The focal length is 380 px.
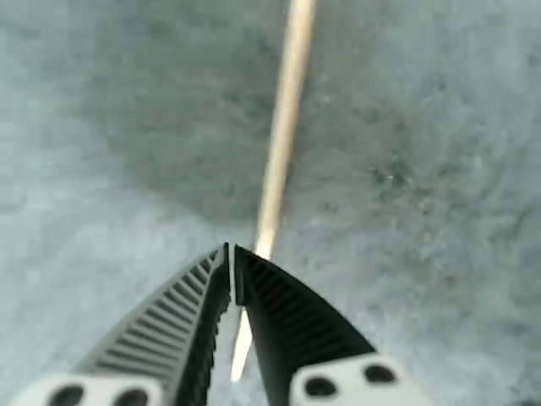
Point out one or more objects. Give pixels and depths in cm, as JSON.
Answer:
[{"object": "chopstick", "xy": [283, 127], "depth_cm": 12.3}]

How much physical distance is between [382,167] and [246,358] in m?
0.093

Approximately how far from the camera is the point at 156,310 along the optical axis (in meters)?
0.096

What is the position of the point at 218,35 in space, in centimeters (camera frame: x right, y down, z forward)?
(-1.5, -5.0, 11.6)

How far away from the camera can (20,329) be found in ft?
0.541

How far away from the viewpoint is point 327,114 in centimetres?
12.0

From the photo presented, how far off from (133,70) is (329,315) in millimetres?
95

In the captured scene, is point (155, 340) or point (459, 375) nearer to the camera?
point (155, 340)

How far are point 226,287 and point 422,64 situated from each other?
8.8 cm

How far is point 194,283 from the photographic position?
106 mm

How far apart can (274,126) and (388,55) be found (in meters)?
0.040

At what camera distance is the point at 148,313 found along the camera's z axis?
9.5 cm

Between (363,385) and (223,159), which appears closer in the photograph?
(363,385)

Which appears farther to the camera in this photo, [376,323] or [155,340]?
[376,323]

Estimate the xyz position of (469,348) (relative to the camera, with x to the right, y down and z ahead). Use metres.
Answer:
(0.074, 0.054, 0.141)

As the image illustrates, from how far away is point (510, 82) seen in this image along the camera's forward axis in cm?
11.1

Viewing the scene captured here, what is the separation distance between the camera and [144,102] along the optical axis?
4.94 inches

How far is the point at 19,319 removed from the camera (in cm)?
16.3
